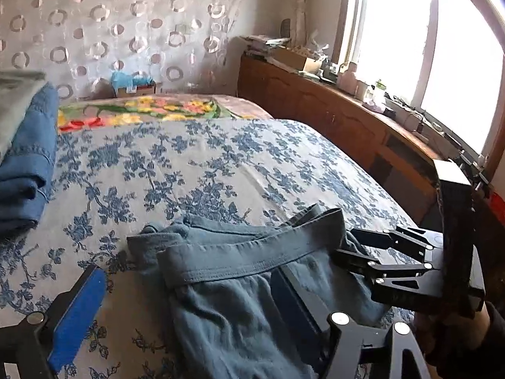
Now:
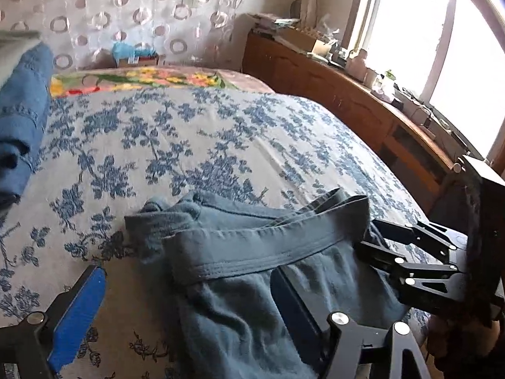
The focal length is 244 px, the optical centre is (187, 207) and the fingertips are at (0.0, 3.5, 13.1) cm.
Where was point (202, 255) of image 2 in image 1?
[186, 264]
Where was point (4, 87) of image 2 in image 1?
[19, 128]
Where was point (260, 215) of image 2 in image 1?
[242, 233]
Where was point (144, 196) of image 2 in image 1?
[142, 221]
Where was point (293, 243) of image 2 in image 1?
[270, 254]
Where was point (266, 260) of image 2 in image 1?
[243, 268]
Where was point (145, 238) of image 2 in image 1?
[143, 254]
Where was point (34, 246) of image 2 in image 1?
[52, 263]
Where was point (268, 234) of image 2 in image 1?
[245, 247]
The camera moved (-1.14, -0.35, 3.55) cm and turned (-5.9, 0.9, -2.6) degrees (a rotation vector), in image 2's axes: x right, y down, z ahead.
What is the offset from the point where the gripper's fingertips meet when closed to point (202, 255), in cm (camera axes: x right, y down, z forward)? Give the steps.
Same point in image 1: (186, 264)
Lens distortion: small
Without the rotation = (186, 264) rotated by (5.9, -0.9, 2.6) degrees = (180, 238)
Shift in x = 180 - 202 = -22 px
Pixels from centre = 180 - 187 = -7 px
Depth = (focal length · move right - pixels from centre · move ahead) / shift = (244 · (-1.14) - (-7) · 3.55) / (-22) = (-278.16 - (-24.85)) / (-22) = -253.31 / (-22) = 11.5 cm
Right of the camera = (x - centre x) · depth / focal length = (202 - 187) · 11.5 / 244 = 0.7 cm
Down from the camera = (y - centre y) · depth / focal length = (255 - 207) · 11.5 / 244 = 2.3 cm
Offset = (right, down, depth) - fingertips = (0.7, 2.3, 11.5) - (0.0, 3.5, 13.1) = (0.7, -1.2, -1.6) cm
Between the fingers? maybe
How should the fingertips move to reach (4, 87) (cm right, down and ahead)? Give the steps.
Same point in image 1: (19, 128)
Lens distortion: too large to triangulate
Estimated depth ≈ 14.4 cm
Right of the camera ≈ -15.5 cm
Down from the camera ≈ -10.2 cm
Offset = (right, down, depth) - fingertips = (-15.5, -10.2, 14.4) - (0.0, 3.5, 13.1) = (-15.5, -13.7, 1.3) cm
Between the fingers? no
